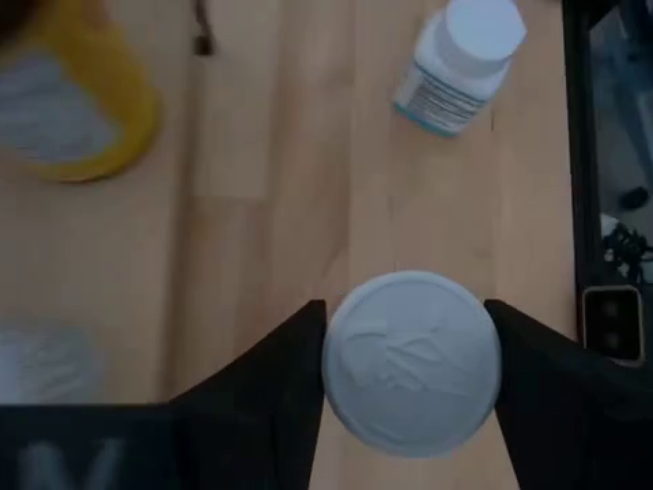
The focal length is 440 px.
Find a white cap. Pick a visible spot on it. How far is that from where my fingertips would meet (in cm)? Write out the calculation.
Where the fingertips would meet: pixel (408, 326), depth ≈ 11.0 cm
White cap: pixel (410, 361), depth ≈ 8.9 cm
Ahead = object depth - fingertip depth = 8.9 - 11.0 = -2.1 cm
Right of the fingertips ≈ -0.2 cm
Down from the fingertips ≈ 0.4 cm
Straight-line distance = √(ahead² + right² + down²) = √((-2.1)² + (-0.2)² + 0.4²) = 2.1 cm
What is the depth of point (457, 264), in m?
0.272
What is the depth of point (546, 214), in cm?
28.8
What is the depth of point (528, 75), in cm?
30.1
